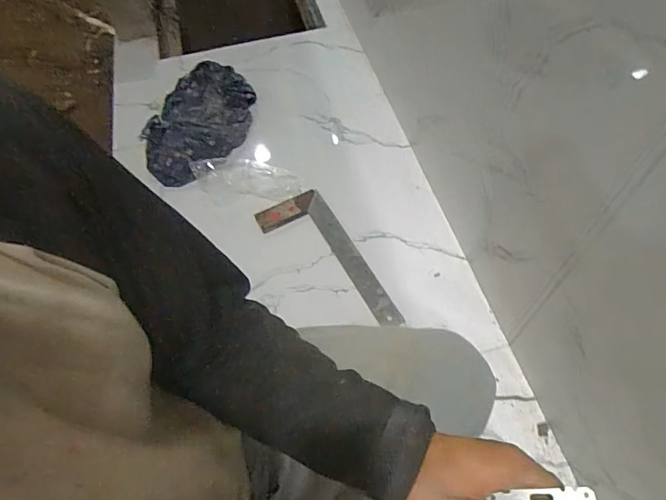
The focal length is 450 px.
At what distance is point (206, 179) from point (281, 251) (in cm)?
23.5

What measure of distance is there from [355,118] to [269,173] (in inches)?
9.43

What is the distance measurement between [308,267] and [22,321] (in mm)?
596

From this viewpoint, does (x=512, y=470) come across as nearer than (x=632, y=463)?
Yes

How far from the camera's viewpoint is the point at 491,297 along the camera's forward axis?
2.320 ft

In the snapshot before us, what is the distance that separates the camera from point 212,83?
96.1 centimetres

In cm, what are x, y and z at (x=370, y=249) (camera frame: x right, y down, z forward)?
(6.7, -0.2, 79.4)

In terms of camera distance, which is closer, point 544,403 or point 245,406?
point 245,406

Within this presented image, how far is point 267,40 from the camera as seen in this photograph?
1.187 m

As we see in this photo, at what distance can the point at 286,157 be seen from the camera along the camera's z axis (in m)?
0.984

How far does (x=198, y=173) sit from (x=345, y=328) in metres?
0.492

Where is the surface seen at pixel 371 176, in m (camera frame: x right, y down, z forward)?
(0.081, -0.153, 0.936)

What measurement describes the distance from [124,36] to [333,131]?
2.153ft

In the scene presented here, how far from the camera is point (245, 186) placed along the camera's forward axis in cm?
88.1

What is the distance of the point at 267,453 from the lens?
442 mm

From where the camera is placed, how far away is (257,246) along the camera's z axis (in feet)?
2.645

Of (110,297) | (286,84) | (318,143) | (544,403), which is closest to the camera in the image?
(110,297)

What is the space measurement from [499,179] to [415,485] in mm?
401

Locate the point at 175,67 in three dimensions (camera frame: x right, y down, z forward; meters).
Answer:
(-0.382, -0.442, 1.083)

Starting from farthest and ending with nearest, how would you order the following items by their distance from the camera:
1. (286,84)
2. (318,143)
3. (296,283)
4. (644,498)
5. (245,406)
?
(286,84) → (318,143) → (296,283) → (644,498) → (245,406)

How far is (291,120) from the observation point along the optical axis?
3.310 feet

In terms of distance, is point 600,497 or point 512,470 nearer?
point 512,470

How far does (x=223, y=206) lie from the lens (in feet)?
2.799
